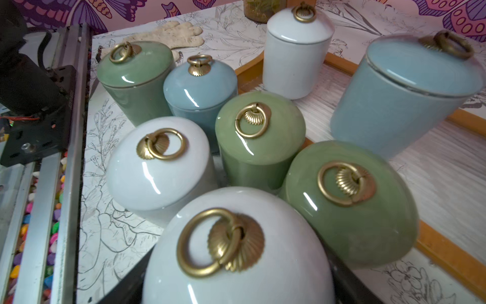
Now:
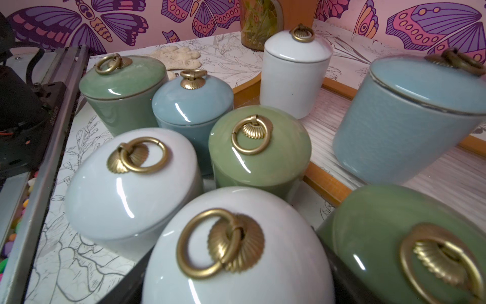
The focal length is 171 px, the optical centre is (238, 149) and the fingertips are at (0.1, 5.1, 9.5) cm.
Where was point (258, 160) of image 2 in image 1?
[259, 143]
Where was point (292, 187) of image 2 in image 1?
[291, 164]
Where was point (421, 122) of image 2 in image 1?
[406, 103]
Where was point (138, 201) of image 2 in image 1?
[164, 182]
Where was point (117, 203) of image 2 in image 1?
[147, 183]
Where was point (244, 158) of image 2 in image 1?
[246, 141]
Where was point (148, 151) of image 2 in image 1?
[169, 140]
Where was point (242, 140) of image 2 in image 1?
[244, 125]
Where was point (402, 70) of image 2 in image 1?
[395, 54]
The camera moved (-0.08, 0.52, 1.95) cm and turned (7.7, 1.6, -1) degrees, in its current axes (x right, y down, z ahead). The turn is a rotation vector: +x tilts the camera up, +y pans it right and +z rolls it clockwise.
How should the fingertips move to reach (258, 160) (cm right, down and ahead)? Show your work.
Match in image 1: (259, 143)
Lens distortion: small
Corrected for the turn = (259, 143) rotated by (-7.7, -1.6, 1) degrees = (254, 166)
Shift in y = 166 - 160 = 6 px, too small to triangulate
Depth by eye ≈ 10.4 cm
Right of the camera = (x - centre x) × depth / focal length = (258 - 238) × 10.4 / 171 = 1.2 cm
Down from the camera = (y - centre y) × depth / focal length = (160 - 149) × 10.4 / 171 = 0.7 cm
From the fingertips = (right, down, depth) - fingertips = (1.2, 0.7, 10.4) - (0.1, 5.1, 9.5) = (1.1, -4.4, 0.9) cm
Between the fingers? no
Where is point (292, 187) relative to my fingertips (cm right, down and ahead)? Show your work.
Match in image 1: (291, 164)
Lens distortion: small
Corrected for the turn = (291, 164) rotated by (-7.7, -1.6, 1) degrees = (286, 188)
Shift in x = 286 - 292 = -6 px, too small to triangulate
Depth by eye ≈ 11.3 cm
Right of the camera ≈ 3.6 cm
Down from the camera ≈ 2.3 cm
From the fingertips = (right, down, depth) - fingertips = (3.6, 2.3, 11.3) - (0.1, 5.1, 9.5) = (3.5, -2.8, 1.8) cm
Between the fingers? no
